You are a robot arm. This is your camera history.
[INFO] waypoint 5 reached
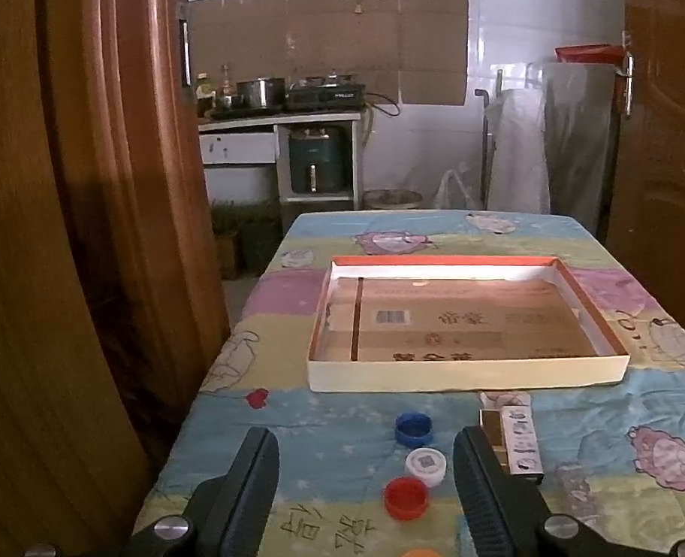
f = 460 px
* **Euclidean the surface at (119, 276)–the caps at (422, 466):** 271 mm
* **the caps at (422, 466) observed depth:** 300 mm
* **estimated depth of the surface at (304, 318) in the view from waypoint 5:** 508 mm
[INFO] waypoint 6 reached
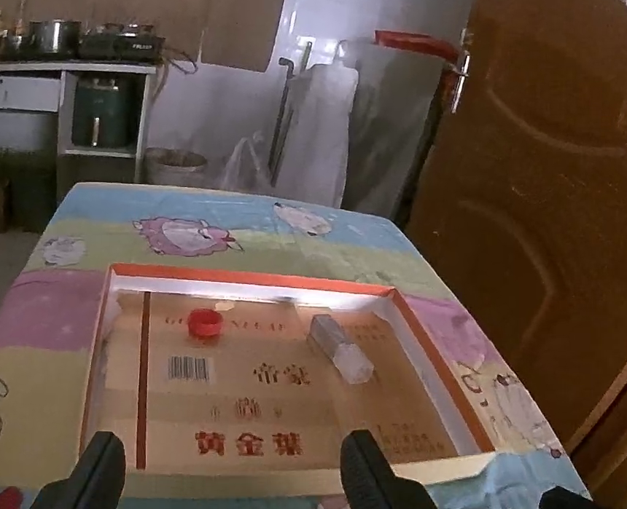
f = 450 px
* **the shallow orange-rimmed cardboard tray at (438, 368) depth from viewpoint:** 390 mm
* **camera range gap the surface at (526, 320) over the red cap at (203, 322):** 424 mm
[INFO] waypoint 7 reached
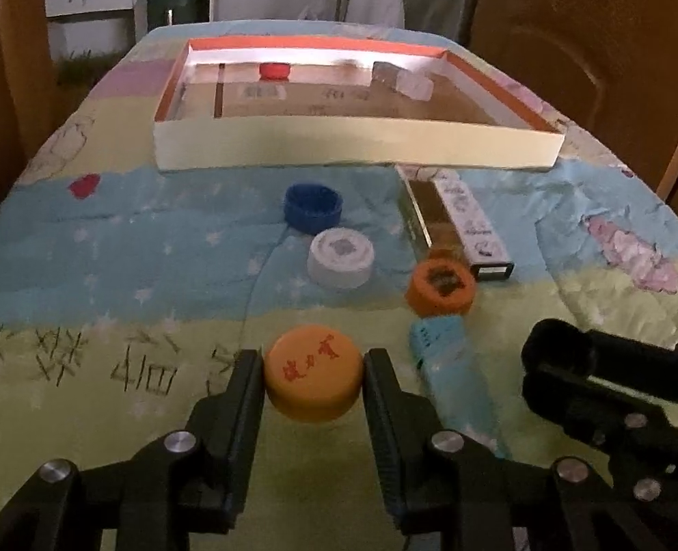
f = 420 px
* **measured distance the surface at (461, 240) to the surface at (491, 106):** 234 mm
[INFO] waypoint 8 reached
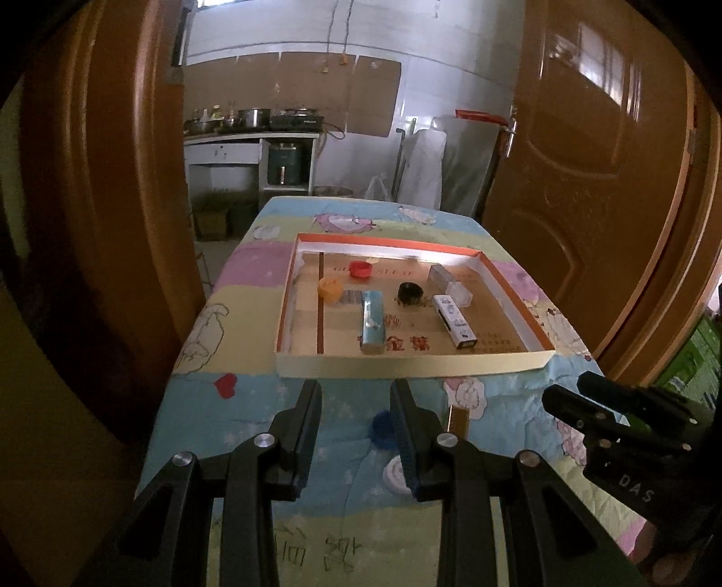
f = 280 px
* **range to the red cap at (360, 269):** 351 mm
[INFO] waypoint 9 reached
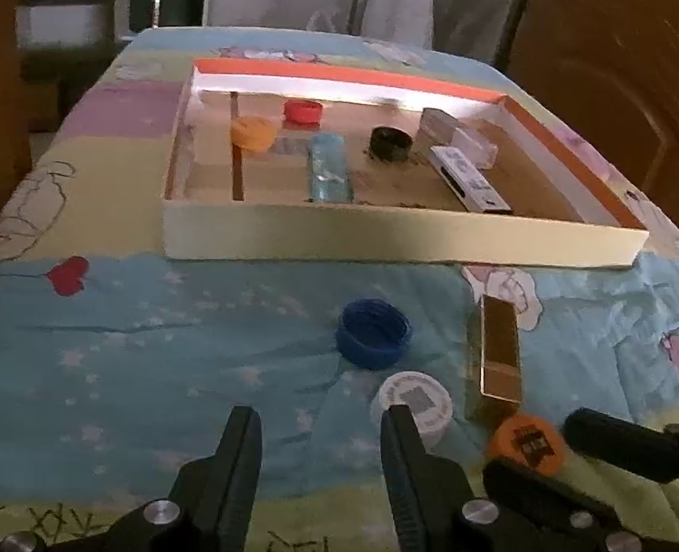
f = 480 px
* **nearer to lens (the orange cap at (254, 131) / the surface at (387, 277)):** The surface at (387, 277)
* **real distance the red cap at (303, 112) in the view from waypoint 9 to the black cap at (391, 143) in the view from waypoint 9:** 73 mm
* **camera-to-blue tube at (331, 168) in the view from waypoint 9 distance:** 280 mm
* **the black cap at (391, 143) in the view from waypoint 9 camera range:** 323 mm
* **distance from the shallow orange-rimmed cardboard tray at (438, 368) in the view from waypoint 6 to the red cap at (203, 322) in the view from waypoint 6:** 215 mm
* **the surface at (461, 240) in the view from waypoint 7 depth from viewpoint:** 204 mm
